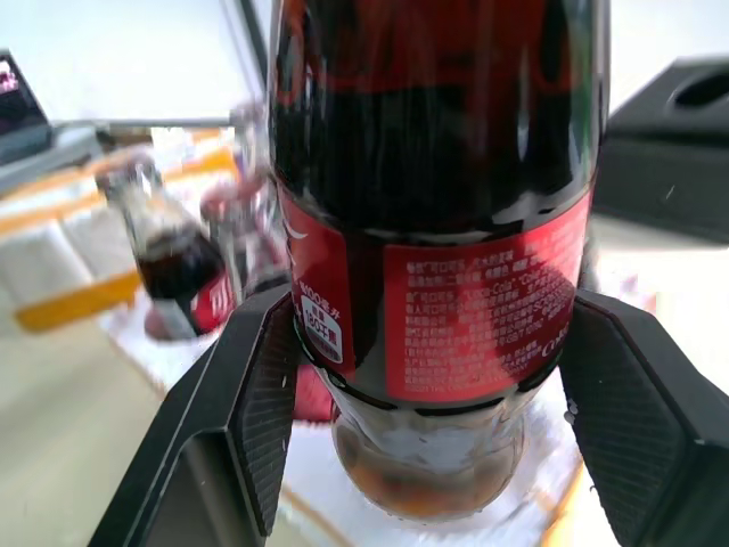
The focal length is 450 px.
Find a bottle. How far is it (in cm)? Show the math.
Pixel: (180, 264)
Endpoints: (136, 259), (200, 229)
Apparent size = √((200 - 136)² + (259 - 229)²) = 71 px
Actual size ≈ 4.0 cm
Distance = focal length × actual size / apparent size = 450 × 4.0 / 71 = 25.4 cm
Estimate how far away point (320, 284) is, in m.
0.064
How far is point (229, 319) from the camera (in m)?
0.075
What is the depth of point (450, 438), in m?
0.073
